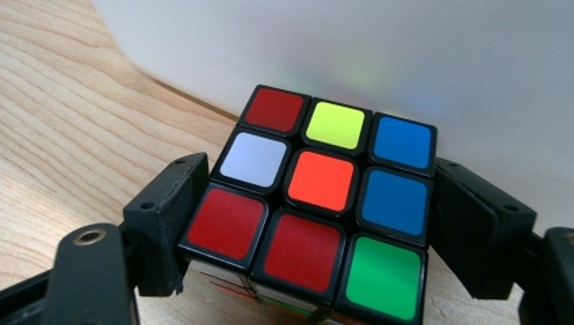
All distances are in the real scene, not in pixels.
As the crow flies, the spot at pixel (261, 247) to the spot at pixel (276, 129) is 0.03 metres.
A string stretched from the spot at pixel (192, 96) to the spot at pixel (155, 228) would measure 0.10 metres.
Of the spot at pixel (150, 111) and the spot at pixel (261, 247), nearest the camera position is the spot at pixel (261, 247).
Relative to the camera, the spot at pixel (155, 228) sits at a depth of 0.06 metres.
